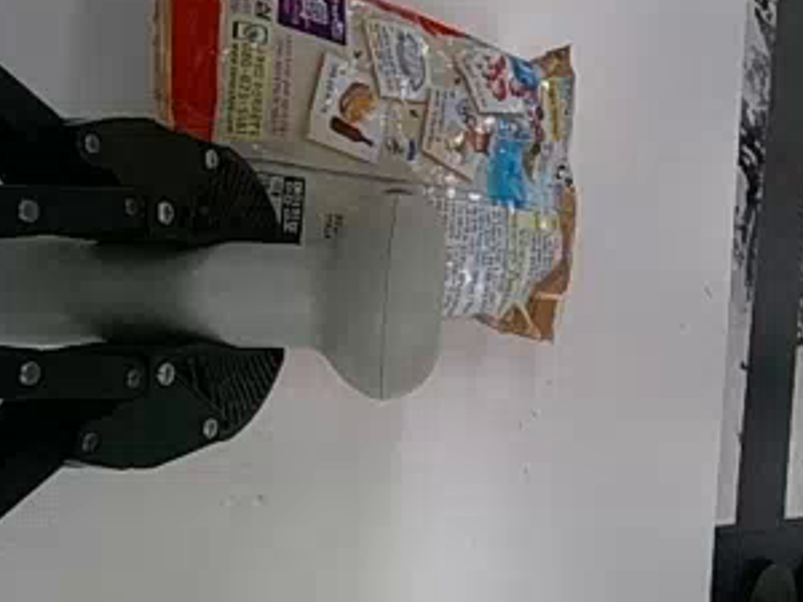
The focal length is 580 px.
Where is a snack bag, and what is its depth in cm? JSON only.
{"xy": [311, 76], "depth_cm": 22.8}
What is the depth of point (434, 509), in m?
0.32
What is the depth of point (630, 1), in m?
0.43
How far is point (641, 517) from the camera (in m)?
0.42
